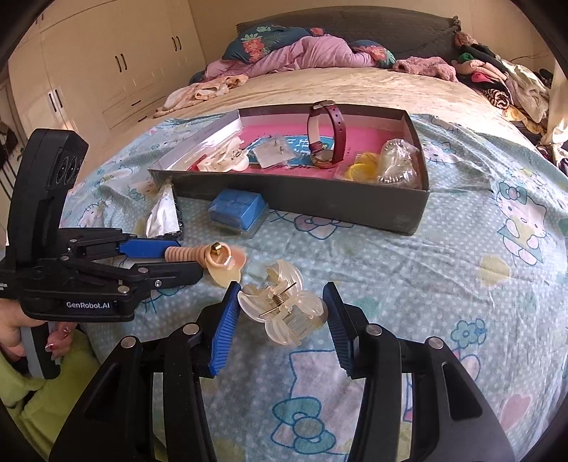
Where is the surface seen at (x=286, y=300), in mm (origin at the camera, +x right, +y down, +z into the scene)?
(2, 30, 95)

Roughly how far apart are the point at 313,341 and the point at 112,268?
0.13 metres

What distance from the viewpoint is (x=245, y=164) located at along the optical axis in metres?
0.25

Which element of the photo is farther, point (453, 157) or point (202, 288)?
point (453, 157)

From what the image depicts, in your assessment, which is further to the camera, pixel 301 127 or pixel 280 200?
pixel 301 127

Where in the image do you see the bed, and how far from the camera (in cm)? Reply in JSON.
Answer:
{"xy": [331, 86], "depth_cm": 57.4}

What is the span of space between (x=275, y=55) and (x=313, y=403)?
1631mm

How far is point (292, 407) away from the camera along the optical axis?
0.299 feet

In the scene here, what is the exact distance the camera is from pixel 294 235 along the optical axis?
17.1cm

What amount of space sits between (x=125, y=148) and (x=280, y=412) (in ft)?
2.46

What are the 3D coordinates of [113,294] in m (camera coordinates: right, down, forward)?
(-0.086, 0.031, 0.083)

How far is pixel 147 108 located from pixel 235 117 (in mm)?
2256

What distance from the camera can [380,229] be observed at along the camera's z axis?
160 millimetres

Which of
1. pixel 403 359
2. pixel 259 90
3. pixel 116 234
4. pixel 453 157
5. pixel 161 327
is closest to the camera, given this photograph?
pixel 403 359

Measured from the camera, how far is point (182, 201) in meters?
0.23

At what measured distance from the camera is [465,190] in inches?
6.39

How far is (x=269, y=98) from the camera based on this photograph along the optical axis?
539mm

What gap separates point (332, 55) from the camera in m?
1.02
